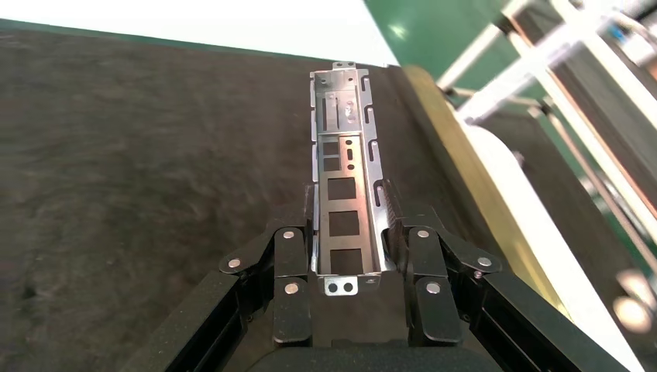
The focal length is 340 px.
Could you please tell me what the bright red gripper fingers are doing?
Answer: The gripper fingers are actually black, and they are positioned on either side of a metal part.
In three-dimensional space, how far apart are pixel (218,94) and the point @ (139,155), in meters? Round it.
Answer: Roughly 0.08 m
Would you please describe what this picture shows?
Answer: A two-fingered gripper is at a long, silvery metal part with rectangular cutouts above a dark surface, with a pale frame and a green area in the background.
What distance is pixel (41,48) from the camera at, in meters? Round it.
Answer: Roughly 0.22 m
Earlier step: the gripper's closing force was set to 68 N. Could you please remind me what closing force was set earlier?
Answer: 68 N
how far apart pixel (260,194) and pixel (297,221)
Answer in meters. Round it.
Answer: Roughly 0.11 m
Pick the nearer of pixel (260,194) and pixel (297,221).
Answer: Pixel (297,221)
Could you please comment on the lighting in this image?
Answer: Bright, with some overexposed areas
